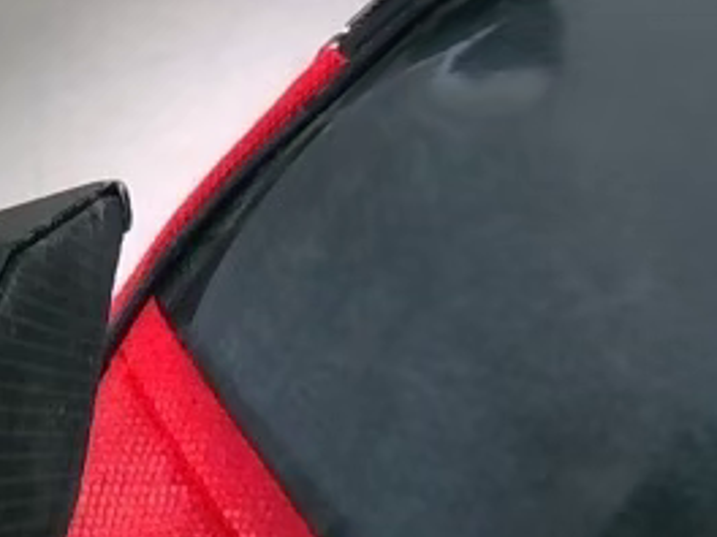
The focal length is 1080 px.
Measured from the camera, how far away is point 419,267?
161mm

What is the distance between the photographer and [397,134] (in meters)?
0.173

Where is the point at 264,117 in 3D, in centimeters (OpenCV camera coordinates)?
(-1.6, -2.6, 18.5)

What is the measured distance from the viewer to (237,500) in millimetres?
141

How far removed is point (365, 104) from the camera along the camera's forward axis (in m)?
0.177

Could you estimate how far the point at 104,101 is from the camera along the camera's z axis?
0.696 feet

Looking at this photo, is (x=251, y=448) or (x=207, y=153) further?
(x=207, y=153)

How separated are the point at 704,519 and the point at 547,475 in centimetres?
2.0

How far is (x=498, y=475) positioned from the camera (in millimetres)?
144

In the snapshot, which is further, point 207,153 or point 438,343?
point 207,153

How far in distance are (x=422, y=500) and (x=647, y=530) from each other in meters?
0.028

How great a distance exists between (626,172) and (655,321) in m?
0.025

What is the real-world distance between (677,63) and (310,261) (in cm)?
6.7

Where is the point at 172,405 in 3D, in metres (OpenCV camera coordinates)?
(-0.026, 0.019, 0.152)

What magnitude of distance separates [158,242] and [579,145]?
69 millimetres

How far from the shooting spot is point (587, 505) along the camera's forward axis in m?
0.141

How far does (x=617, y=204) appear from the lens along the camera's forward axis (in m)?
0.162

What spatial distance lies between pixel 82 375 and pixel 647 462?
0.259 ft

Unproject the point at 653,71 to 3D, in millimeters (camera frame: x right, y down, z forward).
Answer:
(48, -32, 171)

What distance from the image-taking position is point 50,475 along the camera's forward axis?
3.34 inches
